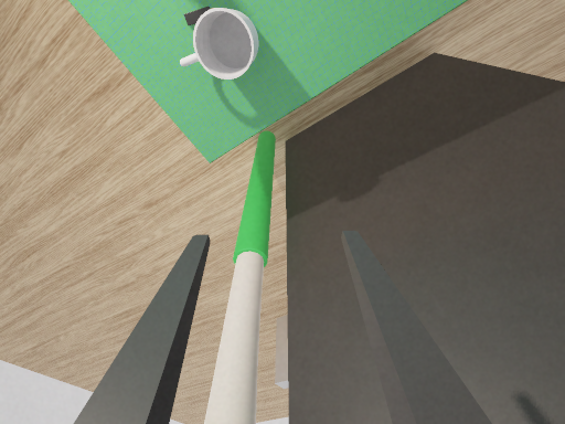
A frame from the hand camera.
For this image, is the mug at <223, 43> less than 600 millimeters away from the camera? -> Yep.
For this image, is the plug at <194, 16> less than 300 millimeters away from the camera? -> Nope.
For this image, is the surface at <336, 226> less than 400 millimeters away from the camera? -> Nope.
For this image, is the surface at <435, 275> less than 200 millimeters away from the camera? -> Nope.
